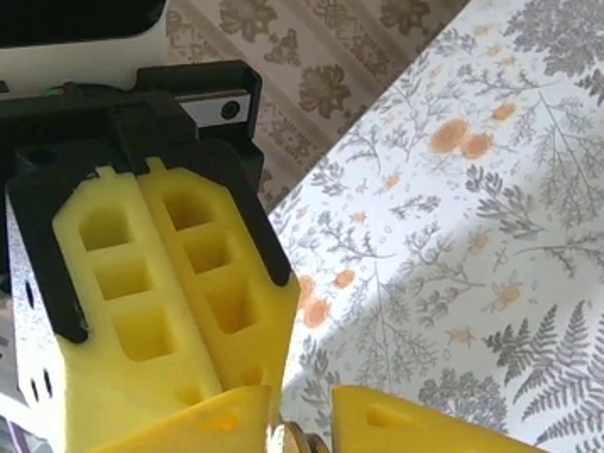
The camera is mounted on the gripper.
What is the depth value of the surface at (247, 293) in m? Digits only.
0.136
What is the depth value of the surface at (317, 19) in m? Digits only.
0.755
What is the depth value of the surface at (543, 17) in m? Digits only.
0.613
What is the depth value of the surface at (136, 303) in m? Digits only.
0.122
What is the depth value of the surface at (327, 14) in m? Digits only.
0.756
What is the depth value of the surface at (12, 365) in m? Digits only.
0.436
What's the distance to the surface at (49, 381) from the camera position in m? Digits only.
0.127
